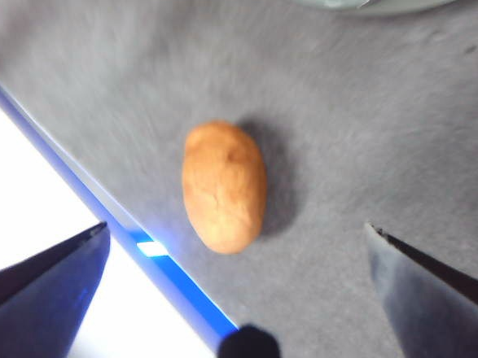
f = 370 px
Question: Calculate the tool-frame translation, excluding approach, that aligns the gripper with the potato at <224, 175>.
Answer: Left 13 millimetres, down 23 millimetres.

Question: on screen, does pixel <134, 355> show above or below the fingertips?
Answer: Below.

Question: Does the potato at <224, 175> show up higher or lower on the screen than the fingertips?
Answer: Higher.

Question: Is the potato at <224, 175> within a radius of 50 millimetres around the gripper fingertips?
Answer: No.

